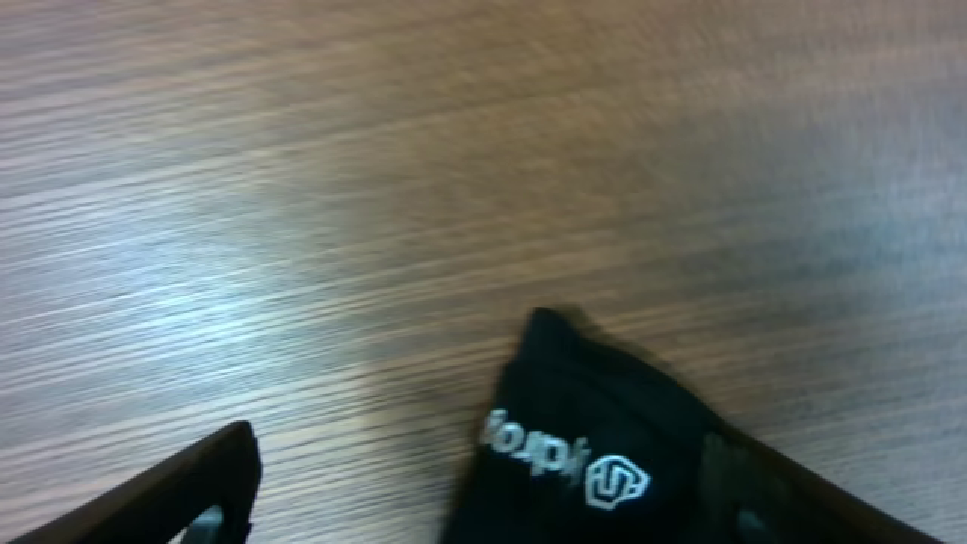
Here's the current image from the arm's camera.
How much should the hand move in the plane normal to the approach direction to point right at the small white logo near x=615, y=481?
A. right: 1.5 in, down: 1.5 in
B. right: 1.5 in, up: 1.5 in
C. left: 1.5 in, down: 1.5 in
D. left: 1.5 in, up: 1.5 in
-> A
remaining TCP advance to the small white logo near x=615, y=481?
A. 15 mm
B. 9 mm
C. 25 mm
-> C
